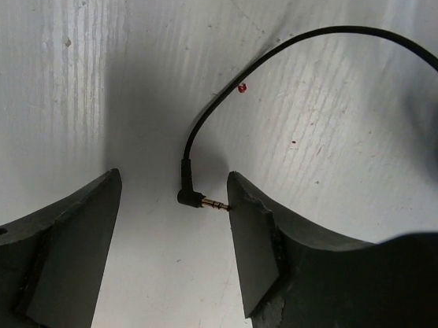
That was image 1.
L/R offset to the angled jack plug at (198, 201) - 1.2 cm right
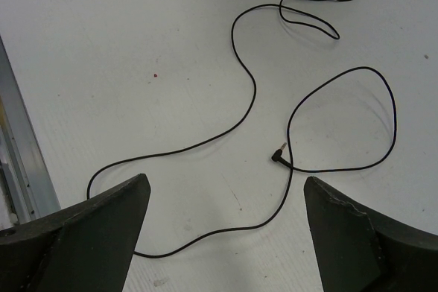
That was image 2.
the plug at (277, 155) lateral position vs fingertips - 4.7 cm right
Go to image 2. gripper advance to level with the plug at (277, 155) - 11.4 cm
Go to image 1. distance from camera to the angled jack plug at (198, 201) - 15.2 cm
